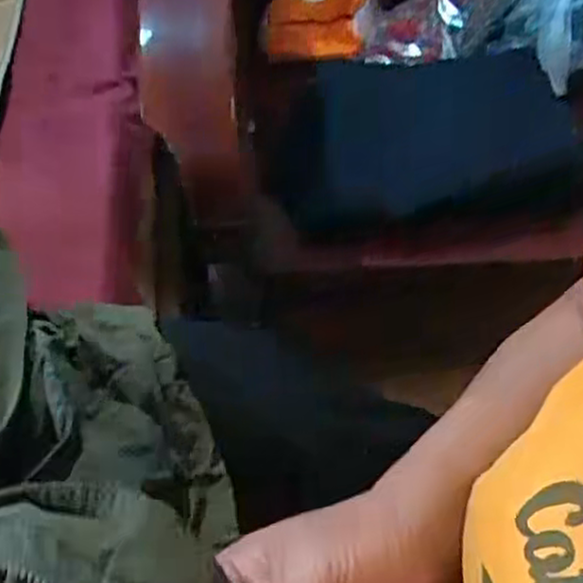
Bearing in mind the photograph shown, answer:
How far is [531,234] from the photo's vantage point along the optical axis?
0.74m

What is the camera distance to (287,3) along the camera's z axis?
0.92 m

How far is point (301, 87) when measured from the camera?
0.86 m

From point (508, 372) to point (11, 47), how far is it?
511 millimetres

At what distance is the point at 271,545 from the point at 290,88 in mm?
645

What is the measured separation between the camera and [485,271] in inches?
28.38

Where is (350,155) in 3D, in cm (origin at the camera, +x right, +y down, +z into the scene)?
(6.2, -14.2, 82.9)

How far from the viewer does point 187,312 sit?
25.16 inches

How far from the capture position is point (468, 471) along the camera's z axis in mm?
333

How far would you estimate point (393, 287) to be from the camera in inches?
27.80

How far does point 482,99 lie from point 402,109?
0.09 m

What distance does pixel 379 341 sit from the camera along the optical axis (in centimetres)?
70.6

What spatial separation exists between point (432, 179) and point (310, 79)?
19.3 cm

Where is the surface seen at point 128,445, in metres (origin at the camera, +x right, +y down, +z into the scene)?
(-0.091, 0.086, 0.388)

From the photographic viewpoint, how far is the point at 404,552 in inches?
11.89

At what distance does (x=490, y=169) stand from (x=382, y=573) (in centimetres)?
56.5

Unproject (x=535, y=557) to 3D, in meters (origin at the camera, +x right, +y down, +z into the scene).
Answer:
(0.092, 0.101, 0.263)
